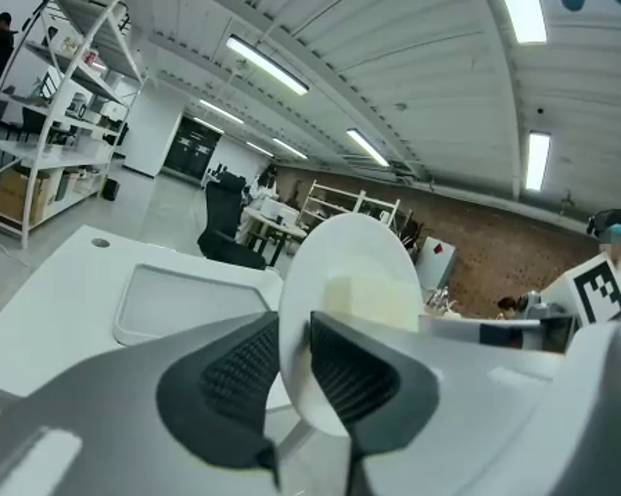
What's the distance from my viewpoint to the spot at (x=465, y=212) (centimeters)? About 326.8cm
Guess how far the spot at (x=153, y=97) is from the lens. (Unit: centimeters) About 319.7cm
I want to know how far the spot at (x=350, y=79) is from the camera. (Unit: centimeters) About 201.7cm
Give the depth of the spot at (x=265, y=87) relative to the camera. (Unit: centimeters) About 292.2cm
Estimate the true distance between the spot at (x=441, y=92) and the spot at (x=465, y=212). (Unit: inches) About 93.8in
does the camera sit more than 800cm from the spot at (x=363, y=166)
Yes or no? No
